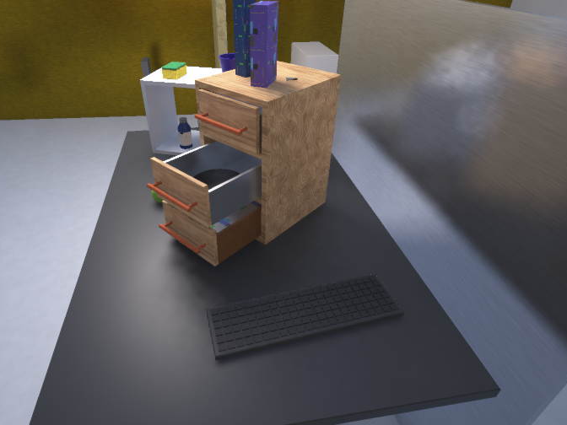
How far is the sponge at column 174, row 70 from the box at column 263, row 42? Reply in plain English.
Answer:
The distance from the sponge at column 174, row 70 to the box at column 263, row 42 is 0.6m.
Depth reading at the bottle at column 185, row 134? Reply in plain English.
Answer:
The range from the camera to the bottle at column 185, row 134 is 1.5m.
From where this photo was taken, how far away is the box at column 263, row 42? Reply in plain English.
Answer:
The box at column 263, row 42 lies at roughly 0.8m from the camera.
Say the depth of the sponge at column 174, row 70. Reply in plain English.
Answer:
Measured from the camera, the sponge at column 174, row 70 is 1.3m away.
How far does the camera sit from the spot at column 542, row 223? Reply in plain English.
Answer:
The camera is separated from the spot at column 542, row 223 by 0.8m.
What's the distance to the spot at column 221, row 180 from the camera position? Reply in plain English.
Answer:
In this image, the depth of the spot at column 221, row 180 is roughly 1.0m.
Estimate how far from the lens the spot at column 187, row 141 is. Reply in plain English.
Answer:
The image puts the spot at column 187, row 141 at a depth of 1.5m.
